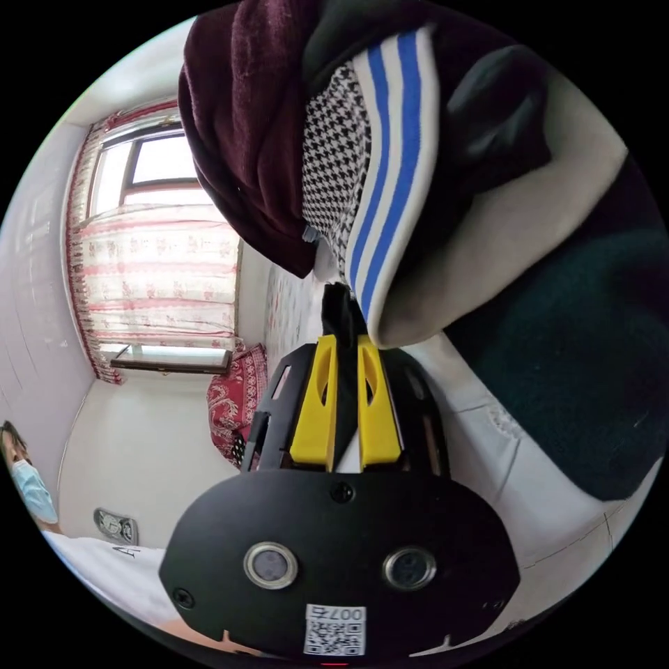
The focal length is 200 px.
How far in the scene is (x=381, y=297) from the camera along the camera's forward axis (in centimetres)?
8.5

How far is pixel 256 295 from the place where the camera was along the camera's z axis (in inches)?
78.66

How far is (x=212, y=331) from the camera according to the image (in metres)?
2.052

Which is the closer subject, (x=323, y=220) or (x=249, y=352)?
(x=323, y=220)

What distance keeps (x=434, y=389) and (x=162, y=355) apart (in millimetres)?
2590

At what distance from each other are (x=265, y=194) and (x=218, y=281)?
1.984 m

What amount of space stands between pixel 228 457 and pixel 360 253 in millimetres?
2290

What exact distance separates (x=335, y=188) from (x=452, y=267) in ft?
0.490

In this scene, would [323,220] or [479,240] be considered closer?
[479,240]

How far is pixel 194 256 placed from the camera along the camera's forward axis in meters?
1.578

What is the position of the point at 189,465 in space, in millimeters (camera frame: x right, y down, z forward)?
(-1496, 1296, 1478)

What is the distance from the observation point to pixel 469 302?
7.8cm

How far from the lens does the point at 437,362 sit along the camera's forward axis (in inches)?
4.22

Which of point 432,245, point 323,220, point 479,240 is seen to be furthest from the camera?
point 323,220

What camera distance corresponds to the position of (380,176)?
0.255 feet

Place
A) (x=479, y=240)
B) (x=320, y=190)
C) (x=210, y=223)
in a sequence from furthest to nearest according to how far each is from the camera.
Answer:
(x=210, y=223) → (x=320, y=190) → (x=479, y=240)

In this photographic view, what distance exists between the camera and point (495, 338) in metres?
0.068

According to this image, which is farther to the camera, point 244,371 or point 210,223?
point 244,371

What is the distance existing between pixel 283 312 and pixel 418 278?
2.952 ft

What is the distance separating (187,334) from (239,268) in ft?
3.294

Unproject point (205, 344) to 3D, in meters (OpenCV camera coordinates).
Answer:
(-1.509, 0.046, 2.052)

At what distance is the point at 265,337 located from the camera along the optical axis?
2259mm

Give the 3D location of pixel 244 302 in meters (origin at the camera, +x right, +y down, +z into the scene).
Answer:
(-0.963, -0.417, 1.982)
